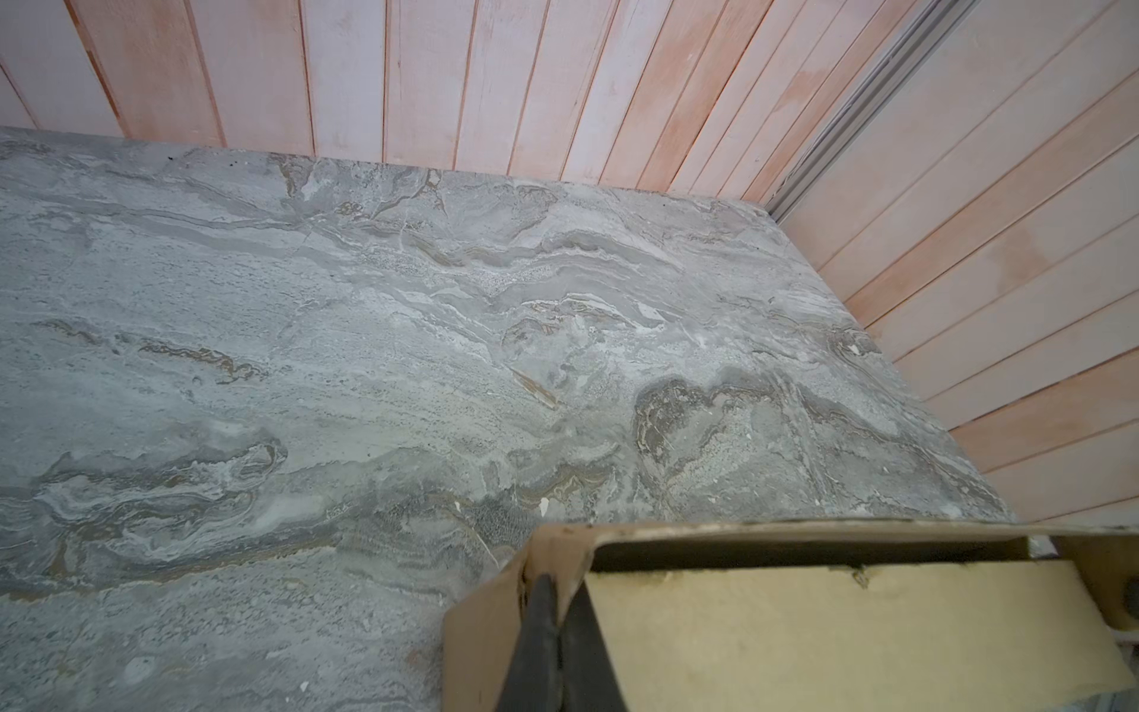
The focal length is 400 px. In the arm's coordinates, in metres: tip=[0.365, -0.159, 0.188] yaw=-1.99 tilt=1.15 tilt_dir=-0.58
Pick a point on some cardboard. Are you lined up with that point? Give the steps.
Cardboard: at (567, 550)
Spot straight below the gripper: (554, 598)
Offset right in the picture ≈ -0.003 m
Offset up in the picture ≈ 0.005 m
Picture right, in the arm's axes = (cos(yaw), sin(yaw)) = (cos(-1.99), sin(-1.99)) = (-0.407, -0.913)
Picture up, in the arm's axes = (-sin(yaw), cos(yaw)) = (0.913, -0.407)
Move = offset right × picture right + offset up × picture up = -0.003 × (-0.407, -0.913) + 0.005 × (0.913, -0.407) = (0.006, 0.001) m
Goal = tip + move = (0.365, -0.159) + (0.006, 0.001) = (0.371, -0.158) m
Length of the move = √(0.006² + 0.001²) = 0.006 m
Lined up (within 0.02 m)? 0.006 < 0.02, so yes
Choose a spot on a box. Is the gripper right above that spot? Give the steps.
Box: at (820, 614)
Spot straight below the gripper: (554, 598)
Offset right in the picture ≈ 0.090 m
Offset up in the picture ≈ 0.000 m
Picture right, in the arm's axes = (cos(yaw), sin(yaw)) = (cos(-1.99), sin(-1.99)) = (-0.407, -0.913)
Picture up, in the arm's axes = (-sin(yaw), cos(yaw)) = (0.913, -0.407)
Move = offset right × picture right + offset up × picture up = 0.090 × (-0.407, -0.913) + 0.000 × (0.913, -0.407) = (-0.037, -0.082) m
Goal = tip + move = (0.365, -0.159) + (-0.037, -0.082) = (0.328, -0.241) m
Length of the move = √((-0.037)² + (-0.082)²) = 0.090 m
Lined up (within 0.02 m)? 0.090 ≥ 0.02, so no
